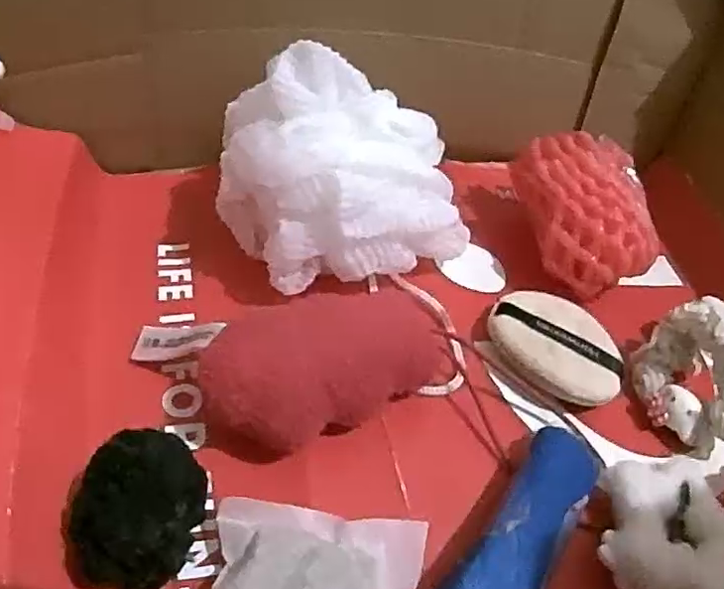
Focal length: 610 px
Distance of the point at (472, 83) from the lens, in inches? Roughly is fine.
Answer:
About 11 in.
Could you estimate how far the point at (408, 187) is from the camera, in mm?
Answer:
About 209 mm.
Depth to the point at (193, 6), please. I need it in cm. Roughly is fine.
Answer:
About 22 cm.
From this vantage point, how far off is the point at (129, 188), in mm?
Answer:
About 260 mm.
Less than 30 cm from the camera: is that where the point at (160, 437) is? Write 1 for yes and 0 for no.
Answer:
1
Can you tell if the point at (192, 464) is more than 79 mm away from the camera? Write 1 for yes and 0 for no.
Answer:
1
